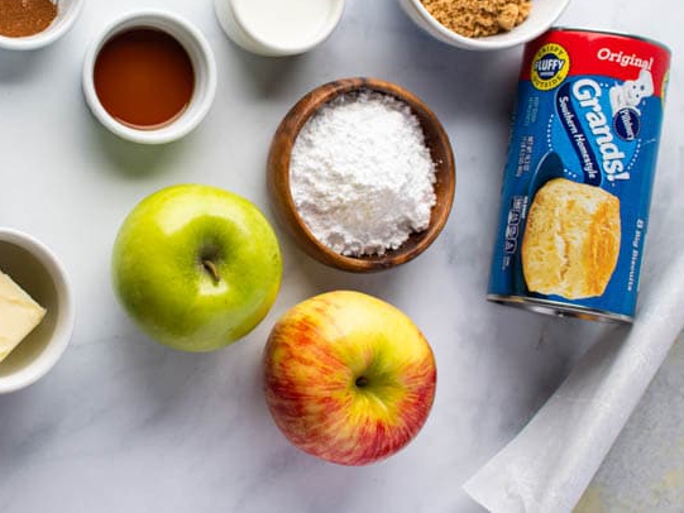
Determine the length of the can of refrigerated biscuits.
0.137 m

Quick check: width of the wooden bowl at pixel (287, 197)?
0.092 m

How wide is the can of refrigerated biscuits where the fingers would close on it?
0.070 m

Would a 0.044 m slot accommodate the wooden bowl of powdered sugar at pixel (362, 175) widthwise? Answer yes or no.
no

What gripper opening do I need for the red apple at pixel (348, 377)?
0.084 m

